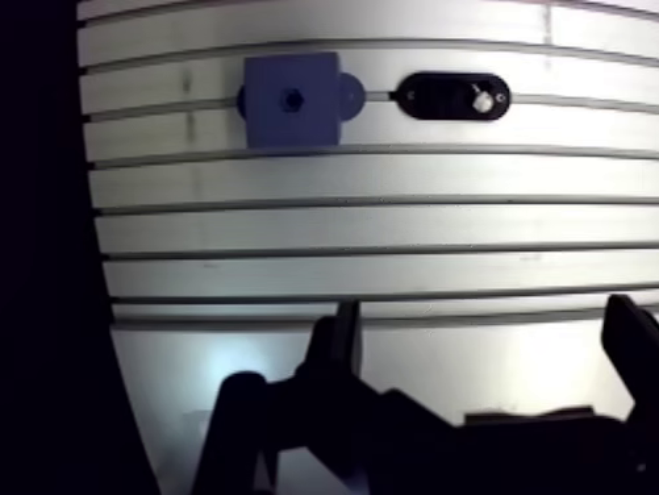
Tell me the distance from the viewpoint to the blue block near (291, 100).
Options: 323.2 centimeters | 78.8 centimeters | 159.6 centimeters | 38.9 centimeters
38.9 centimeters
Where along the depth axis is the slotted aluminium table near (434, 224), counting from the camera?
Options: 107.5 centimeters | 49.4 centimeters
49.4 centimeters
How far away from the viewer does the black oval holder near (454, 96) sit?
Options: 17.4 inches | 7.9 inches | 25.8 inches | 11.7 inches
17.4 inches
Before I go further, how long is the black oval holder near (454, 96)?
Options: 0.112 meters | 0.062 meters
0.112 meters
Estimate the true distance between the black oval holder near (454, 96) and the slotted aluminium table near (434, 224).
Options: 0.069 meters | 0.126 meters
0.126 meters
